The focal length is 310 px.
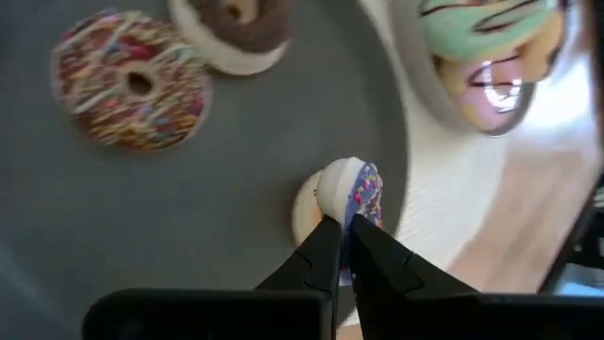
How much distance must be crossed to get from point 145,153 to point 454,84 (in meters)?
0.210

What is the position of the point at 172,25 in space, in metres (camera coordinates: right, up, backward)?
(-0.054, 0.060, -0.124)

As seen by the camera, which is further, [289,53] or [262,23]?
[289,53]

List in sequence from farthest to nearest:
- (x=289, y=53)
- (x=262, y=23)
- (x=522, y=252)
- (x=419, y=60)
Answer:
1. (x=522, y=252)
2. (x=419, y=60)
3. (x=289, y=53)
4. (x=262, y=23)

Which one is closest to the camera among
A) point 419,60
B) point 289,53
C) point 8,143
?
point 8,143

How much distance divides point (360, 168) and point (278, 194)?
6.4cm

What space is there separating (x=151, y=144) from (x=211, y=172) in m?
0.031

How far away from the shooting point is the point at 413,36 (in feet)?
0.690

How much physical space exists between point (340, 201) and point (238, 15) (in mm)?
98

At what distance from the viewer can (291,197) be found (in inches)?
6.84

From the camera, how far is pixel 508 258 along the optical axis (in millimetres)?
335

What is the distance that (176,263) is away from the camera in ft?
0.443

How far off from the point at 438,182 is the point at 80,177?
0.248 m

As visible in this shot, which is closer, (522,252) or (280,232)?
(280,232)

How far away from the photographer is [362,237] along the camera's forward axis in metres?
0.082

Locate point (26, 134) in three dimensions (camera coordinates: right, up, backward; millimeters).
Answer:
(-97, 13, -105)

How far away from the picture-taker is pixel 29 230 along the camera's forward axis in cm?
10.7

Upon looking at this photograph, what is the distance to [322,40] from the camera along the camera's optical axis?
0.597 ft

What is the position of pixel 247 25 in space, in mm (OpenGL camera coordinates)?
(-26, 67, -139)

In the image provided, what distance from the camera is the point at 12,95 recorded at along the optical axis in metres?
0.103

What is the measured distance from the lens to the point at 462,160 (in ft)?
0.905

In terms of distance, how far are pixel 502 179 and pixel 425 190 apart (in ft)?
0.413

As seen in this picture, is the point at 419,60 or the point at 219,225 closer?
the point at 219,225
